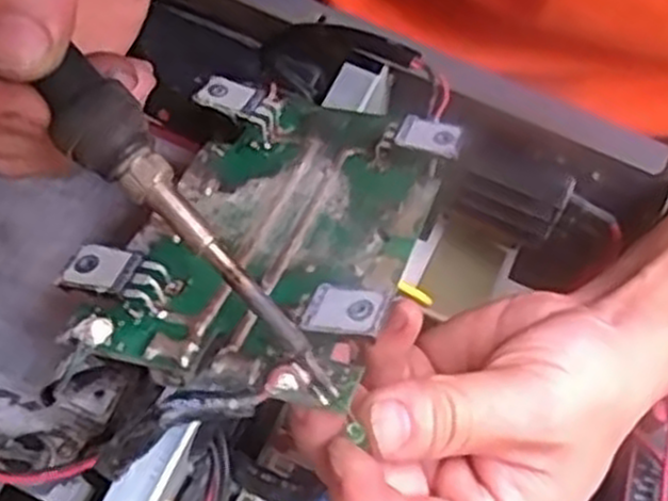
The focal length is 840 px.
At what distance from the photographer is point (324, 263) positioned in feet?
0.821

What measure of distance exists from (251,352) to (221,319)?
15mm

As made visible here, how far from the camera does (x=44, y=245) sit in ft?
1.134

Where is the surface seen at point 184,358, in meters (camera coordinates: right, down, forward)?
(-0.039, 0.029, 0.224)

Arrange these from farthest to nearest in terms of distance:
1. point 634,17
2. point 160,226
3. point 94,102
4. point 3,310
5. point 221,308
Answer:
point 3,310 → point 634,17 → point 160,226 → point 221,308 → point 94,102

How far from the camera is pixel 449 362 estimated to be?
0.299m

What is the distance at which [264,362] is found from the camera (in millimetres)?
222

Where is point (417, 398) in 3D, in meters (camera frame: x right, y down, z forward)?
(0.024, 0.042, 0.239)

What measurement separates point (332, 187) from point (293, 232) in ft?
0.082

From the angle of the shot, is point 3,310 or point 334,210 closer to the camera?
point 334,210

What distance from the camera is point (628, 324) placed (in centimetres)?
28.6

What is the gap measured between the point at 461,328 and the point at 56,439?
156mm

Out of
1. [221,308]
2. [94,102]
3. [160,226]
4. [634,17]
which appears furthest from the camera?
[634,17]

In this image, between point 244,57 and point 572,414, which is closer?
point 572,414

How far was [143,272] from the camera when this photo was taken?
0.784 feet

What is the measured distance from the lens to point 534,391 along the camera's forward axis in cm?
24.8

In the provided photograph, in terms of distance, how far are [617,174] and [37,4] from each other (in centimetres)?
24.1

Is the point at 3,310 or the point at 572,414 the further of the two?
the point at 3,310

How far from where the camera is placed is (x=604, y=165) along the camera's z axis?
0.350 meters

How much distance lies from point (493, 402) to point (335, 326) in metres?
0.059

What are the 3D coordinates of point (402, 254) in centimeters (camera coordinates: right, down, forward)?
(2.0, 0.1, 25.2)

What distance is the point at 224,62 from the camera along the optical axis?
1.192ft

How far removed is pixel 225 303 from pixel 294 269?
23 mm
